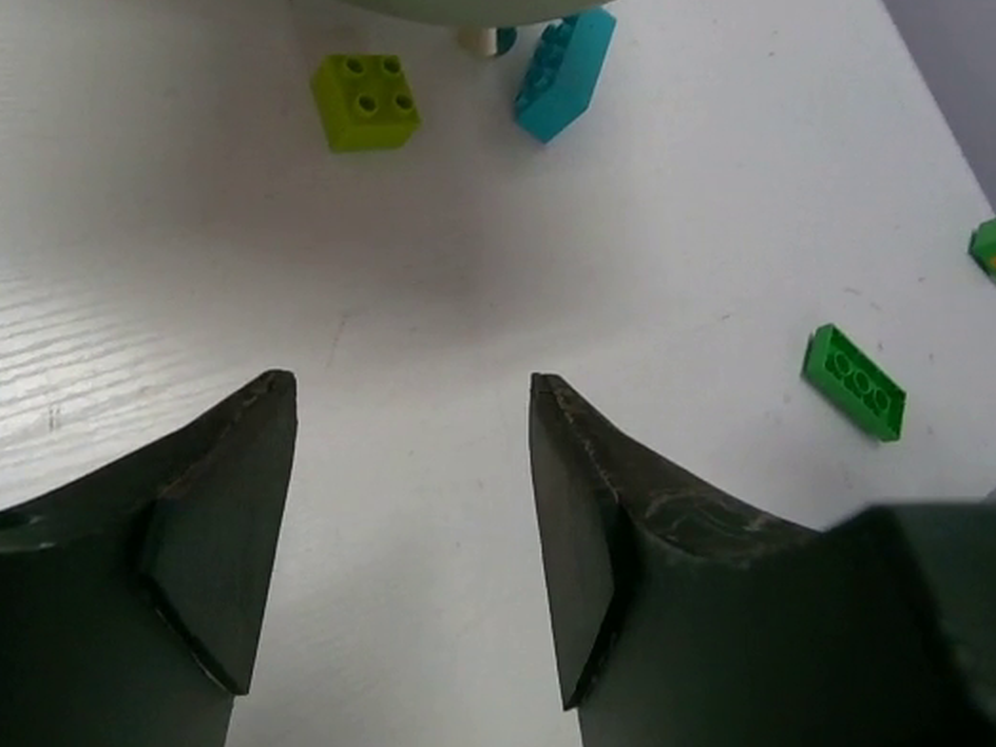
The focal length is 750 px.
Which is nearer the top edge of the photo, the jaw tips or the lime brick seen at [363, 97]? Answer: the lime brick seen at [363, 97]
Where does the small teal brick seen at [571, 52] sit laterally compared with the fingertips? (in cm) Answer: right 6.4
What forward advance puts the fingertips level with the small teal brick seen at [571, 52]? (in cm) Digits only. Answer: 21.6
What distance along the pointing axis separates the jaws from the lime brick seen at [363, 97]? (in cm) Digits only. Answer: 15.5
